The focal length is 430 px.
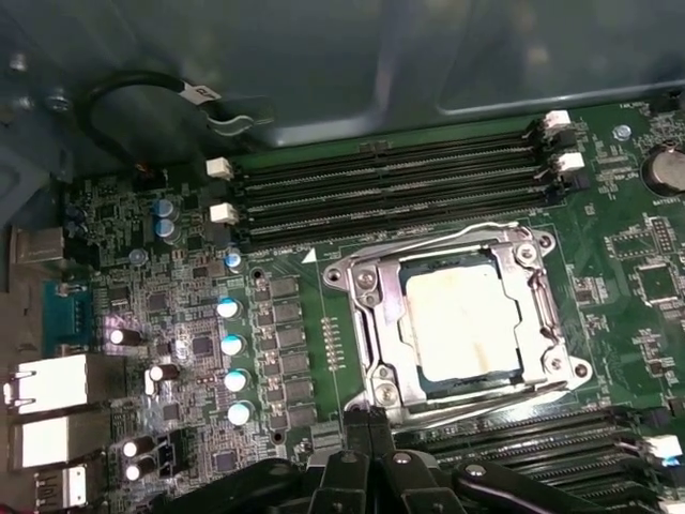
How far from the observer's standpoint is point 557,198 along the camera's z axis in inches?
7.24

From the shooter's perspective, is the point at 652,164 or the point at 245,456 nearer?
the point at 245,456

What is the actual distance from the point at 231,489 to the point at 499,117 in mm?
188

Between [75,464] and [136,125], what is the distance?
4.95 inches

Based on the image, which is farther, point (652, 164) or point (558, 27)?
point (652, 164)

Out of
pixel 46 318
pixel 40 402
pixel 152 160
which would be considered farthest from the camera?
pixel 152 160

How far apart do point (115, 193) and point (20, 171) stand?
0.193ft

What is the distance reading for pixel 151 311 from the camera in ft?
0.581

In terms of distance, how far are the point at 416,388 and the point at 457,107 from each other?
0.123 m

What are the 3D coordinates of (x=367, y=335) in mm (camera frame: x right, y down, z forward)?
(11, 30, 173)

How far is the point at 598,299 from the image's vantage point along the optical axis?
0.182m

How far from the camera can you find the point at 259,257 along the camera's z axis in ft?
0.602

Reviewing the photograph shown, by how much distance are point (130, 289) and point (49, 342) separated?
0.035m

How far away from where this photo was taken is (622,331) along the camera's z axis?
17.9 cm

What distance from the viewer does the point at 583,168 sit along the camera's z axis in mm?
179

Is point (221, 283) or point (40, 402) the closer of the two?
point (40, 402)

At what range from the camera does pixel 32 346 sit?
0.154 meters

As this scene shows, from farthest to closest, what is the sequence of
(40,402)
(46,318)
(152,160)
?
(152,160), (46,318), (40,402)

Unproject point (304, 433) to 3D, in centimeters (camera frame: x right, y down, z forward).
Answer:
(-1.4, 6.8, 16.7)

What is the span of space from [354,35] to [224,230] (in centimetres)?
8.5

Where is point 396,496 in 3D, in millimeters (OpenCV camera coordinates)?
(12, 52, 93)

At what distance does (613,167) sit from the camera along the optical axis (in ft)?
0.645

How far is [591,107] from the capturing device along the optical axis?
0.204m
